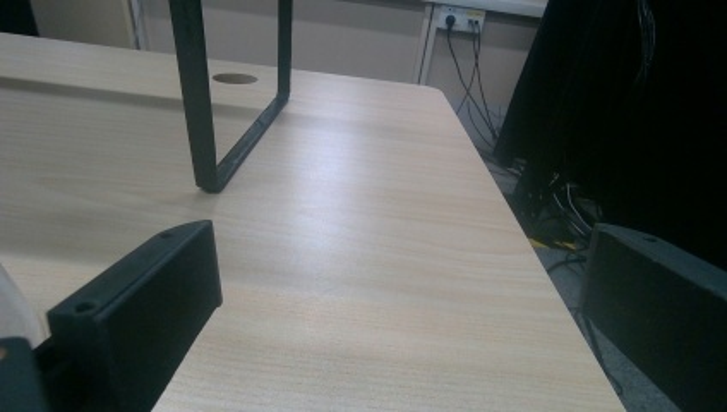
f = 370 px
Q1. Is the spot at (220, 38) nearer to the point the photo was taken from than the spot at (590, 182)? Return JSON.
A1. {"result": false}

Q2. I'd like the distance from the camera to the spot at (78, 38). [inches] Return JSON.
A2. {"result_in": 61.2}

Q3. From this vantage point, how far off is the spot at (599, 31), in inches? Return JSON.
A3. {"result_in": 40.9}

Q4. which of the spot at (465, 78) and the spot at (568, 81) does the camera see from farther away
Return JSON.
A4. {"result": "spot at (465, 78)"}

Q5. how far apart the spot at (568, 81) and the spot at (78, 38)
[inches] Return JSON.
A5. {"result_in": 74.3}

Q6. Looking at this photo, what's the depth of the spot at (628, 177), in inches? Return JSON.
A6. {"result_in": 41.7}

